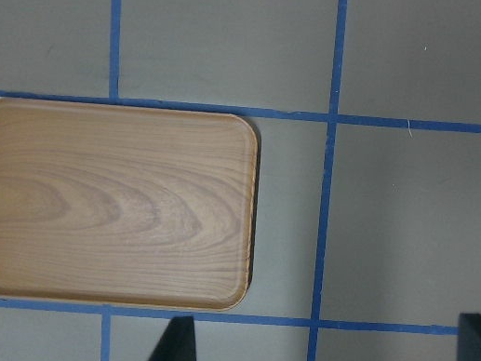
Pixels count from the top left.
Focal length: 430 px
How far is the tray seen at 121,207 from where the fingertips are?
385 millimetres.
